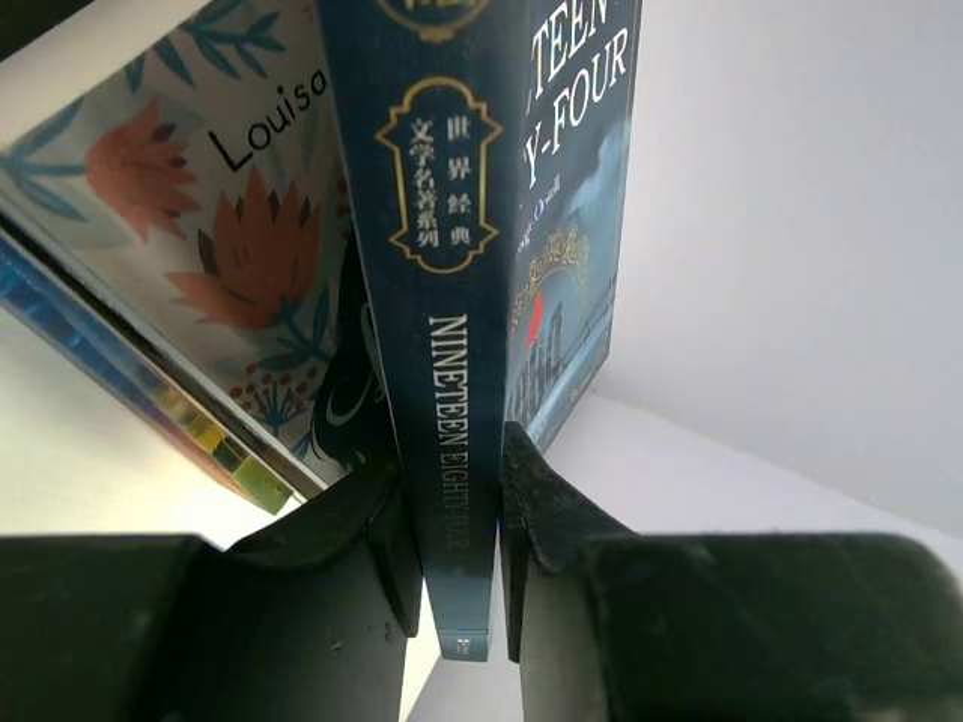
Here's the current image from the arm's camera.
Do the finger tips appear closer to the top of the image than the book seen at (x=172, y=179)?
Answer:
No.
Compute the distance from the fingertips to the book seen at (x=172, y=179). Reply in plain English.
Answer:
The gap from the gripper tips to the book seen at (x=172, y=179) is around 3.4 inches.
